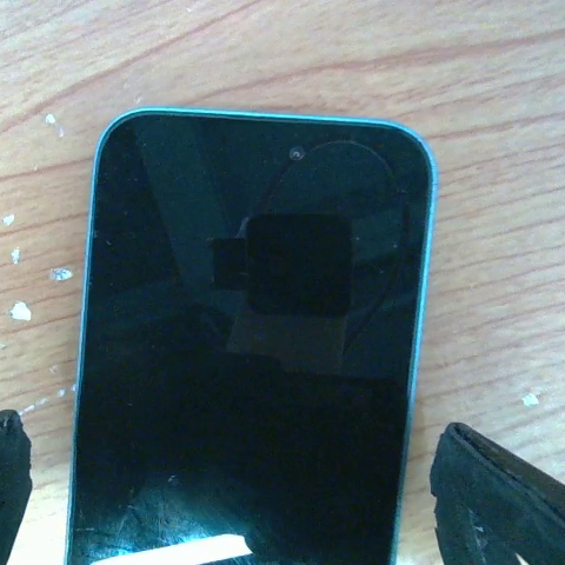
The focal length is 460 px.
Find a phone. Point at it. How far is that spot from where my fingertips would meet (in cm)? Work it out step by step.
Where the fingertips would meet: at (233, 437), depth ≈ 9.6 cm
Phone: at (259, 241), depth ≈ 10.0 cm
Forward = object depth - fingertip depth = 10.0 - 9.6 = 0.4 cm
Right of the fingertips ≈ 0.6 cm
Down from the fingertips ≈ -4.1 cm
Distance = √(forward² + right² + down²) = √(0.4² + 0.6² + (-4.1)²) = 4.2 cm
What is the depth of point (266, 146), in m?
0.099
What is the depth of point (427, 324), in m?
0.102
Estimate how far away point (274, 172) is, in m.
0.099
